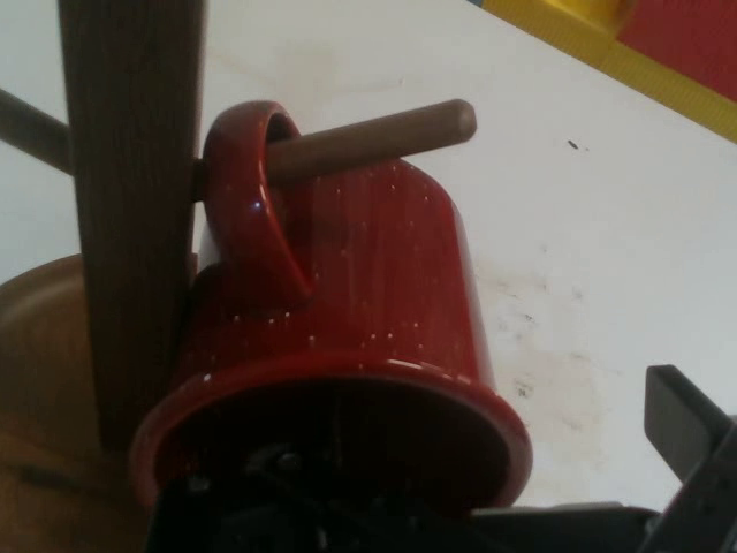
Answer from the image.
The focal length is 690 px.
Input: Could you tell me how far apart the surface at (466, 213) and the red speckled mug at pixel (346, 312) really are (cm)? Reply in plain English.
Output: roughly 24.1 centimetres
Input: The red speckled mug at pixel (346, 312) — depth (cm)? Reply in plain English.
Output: Close to 16.5 centimetres.
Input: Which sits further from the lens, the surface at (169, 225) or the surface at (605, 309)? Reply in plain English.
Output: The surface at (605, 309) is deeper.
